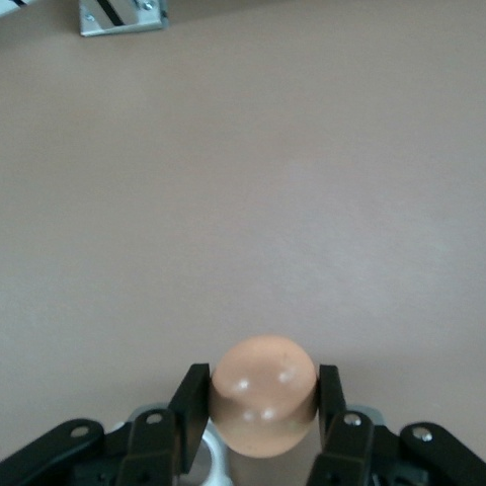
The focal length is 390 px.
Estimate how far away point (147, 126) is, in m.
0.38
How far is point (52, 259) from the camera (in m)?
0.36
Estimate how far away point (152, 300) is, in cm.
34.6
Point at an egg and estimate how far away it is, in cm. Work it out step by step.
Location: (263, 382)
Opposite edges: (262, 335), (262, 457)
Size in pixels = 457 - 335 = 122 px
Actual size ≈ 4.3 cm
Distance = focal length * actual size / size in pixels = 390 * 4.3 / 122 = 13.7 cm
